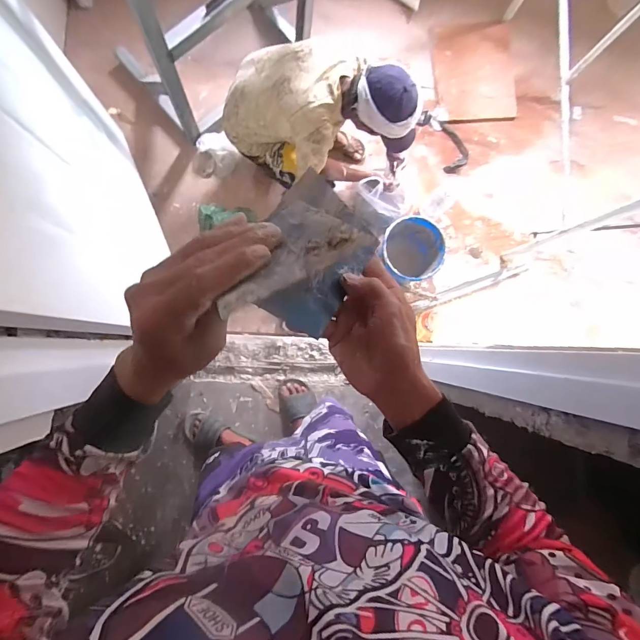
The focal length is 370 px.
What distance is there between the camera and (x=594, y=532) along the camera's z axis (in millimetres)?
1528

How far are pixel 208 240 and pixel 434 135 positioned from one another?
1.838 m

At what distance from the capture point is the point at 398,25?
6.025 ft

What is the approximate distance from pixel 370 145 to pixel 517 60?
89.3 cm

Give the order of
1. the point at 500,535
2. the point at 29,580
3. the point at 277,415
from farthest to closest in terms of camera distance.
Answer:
the point at 277,415 > the point at 500,535 > the point at 29,580

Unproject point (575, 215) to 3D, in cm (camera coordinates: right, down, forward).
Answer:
(102.2, -41.8, 148.1)

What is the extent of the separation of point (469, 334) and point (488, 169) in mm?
787

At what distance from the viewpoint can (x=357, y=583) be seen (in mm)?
240

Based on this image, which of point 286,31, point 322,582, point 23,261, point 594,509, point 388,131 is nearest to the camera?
point 322,582

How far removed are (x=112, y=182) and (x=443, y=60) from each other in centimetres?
165.7

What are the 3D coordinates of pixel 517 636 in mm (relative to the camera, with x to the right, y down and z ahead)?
(103, 165, 193)

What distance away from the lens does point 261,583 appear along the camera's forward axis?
25.5 centimetres

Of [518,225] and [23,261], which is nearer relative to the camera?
[23,261]

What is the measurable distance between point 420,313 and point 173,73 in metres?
1.315

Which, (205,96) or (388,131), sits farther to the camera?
(205,96)

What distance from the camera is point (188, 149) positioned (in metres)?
1.685

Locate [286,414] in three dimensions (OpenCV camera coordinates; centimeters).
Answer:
(-11.6, 32.3, 126.6)

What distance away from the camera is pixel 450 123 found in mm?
1773

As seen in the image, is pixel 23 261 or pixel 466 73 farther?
pixel 466 73

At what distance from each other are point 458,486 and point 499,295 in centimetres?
165.5

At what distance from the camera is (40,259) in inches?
21.58

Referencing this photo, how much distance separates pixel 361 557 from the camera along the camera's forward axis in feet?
0.856

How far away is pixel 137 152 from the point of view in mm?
1628
